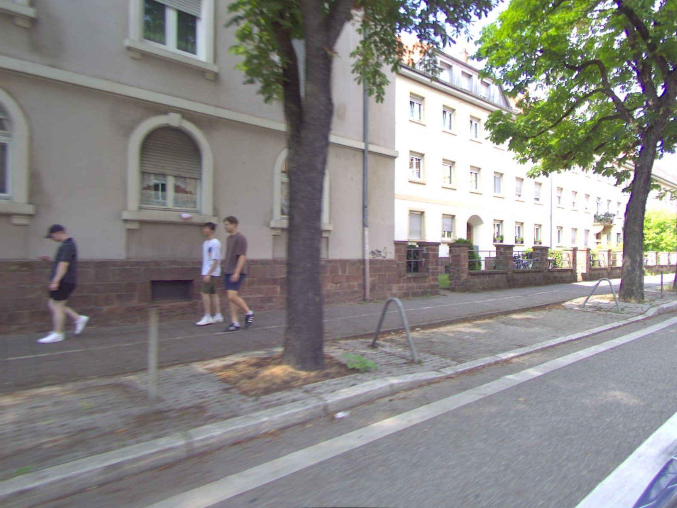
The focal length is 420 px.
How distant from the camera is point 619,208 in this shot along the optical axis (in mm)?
40106

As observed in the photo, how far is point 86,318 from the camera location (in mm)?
6652

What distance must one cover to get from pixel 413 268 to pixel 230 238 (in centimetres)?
751

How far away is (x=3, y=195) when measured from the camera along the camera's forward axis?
6.71 meters

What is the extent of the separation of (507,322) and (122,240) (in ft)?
25.8

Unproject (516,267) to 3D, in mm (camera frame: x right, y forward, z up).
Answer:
(7060, 16531, -517)

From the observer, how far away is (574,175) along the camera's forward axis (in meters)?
33.8

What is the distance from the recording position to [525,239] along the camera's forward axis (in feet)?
94.4

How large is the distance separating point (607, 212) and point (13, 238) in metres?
41.2

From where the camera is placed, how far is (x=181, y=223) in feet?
27.3

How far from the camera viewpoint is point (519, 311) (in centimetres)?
1060

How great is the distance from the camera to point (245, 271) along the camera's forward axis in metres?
7.25

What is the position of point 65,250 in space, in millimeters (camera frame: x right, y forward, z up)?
(-3984, 6232, 53)

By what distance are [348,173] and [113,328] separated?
637cm

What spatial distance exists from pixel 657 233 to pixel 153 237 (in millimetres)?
44824

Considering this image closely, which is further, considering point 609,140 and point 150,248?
point 609,140

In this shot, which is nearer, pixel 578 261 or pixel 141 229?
pixel 141 229

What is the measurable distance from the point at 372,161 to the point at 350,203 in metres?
1.43

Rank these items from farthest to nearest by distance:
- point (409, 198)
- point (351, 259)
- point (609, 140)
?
point (409, 198)
point (609, 140)
point (351, 259)

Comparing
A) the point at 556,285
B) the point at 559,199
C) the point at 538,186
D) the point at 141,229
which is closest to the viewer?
the point at 141,229

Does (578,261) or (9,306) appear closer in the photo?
(9,306)

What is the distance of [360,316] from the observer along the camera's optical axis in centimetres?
884

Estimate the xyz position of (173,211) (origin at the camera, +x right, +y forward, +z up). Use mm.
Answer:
(-3225, 8272, 790)
